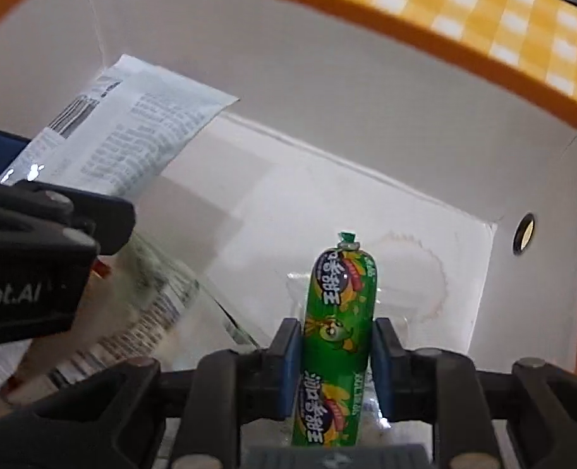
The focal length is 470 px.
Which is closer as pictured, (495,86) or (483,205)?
(495,86)

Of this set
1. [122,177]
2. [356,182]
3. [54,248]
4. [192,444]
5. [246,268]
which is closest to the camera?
[192,444]

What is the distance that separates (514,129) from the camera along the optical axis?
20.5 centimetres

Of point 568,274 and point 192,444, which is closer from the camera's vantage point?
point 192,444

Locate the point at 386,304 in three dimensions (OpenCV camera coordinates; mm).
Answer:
(52, 38, 248)

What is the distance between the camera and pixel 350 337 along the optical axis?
0.134 meters

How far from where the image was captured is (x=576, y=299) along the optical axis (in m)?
0.149

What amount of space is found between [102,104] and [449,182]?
0.189m

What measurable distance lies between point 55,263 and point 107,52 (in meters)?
0.240

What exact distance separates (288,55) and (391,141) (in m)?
0.073

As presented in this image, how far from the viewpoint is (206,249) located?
25.4 centimetres

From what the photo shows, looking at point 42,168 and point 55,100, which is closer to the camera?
point 42,168

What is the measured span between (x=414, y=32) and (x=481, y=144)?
0.230ft

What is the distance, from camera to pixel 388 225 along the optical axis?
268 mm

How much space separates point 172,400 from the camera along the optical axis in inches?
3.44

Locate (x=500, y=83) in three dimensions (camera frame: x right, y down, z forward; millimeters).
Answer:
(94, -68, 189)

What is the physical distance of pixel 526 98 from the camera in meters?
0.189

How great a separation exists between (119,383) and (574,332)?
144 mm

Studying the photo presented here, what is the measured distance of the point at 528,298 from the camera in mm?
193

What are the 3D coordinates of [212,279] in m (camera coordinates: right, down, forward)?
(-0.040, 0.024, 0.247)

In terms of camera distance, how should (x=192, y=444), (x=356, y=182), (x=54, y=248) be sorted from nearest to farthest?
(x=192, y=444)
(x=54, y=248)
(x=356, y=182)

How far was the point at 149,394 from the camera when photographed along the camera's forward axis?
0.081 meters

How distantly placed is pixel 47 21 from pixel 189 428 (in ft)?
0.814
